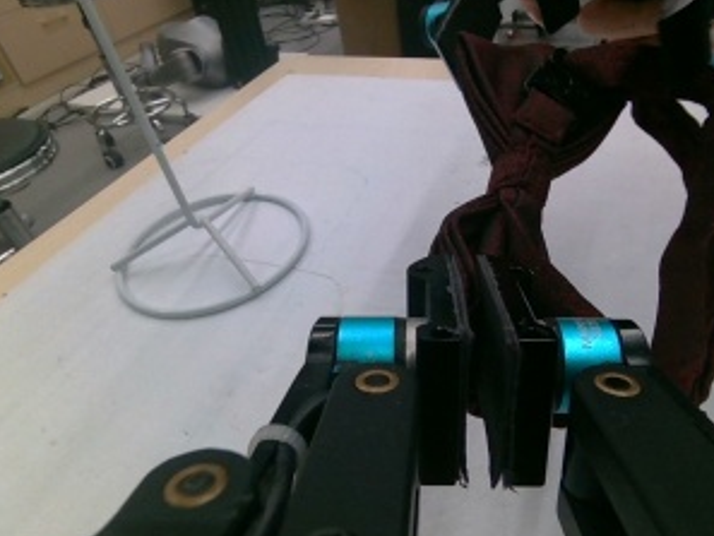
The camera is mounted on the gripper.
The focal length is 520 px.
Prompt: From this vantage point, how far off is point (578,270)? A rough figure will do. Don't use digits.
Response: Thirty-two centimetres.

Prompt: How far away from the viewer does point (563,260) sit? A rough figure will do. Don't use digits.
Response: Thirty-three centimetres.

Prompt: What distance is point (344,426) from the camera at? A rough figure will do. Don't use digits.
Response: Six centimetres.

Prompt: Who is nearer to the camera, point (662,121) or point (381,99)?
Response: Point (662,121).

Prompt: Tell me the distance from the viewpoint to point (260,42). A rough figure will do. Don't use digits.
Response: Two hundred twenty-six centimetres.

Prompt: Report the depth value at point (97,116). A rough figure will do. Don't use digits.
Response: Two hundred twenty-four centimetres.

Prompt: Any idea how far point (97,116) is from point (578,270)? A rough figure will do. Don't use digits.
Response: Two hundred thirty-four centimetres.

